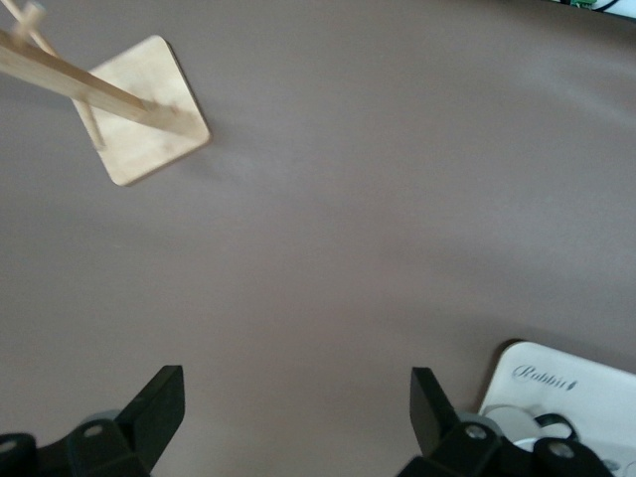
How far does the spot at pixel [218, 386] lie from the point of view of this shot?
Roughly 585 mm.
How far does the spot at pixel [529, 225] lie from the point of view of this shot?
Roughly 525 mm.
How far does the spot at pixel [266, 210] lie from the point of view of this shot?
Roughly 553 mm.
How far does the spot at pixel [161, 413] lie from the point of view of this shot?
Roughly 130 mm.
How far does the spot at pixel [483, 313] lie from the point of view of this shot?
Roughly 543 mm.
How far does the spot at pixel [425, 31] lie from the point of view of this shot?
Roughly 510 mm.
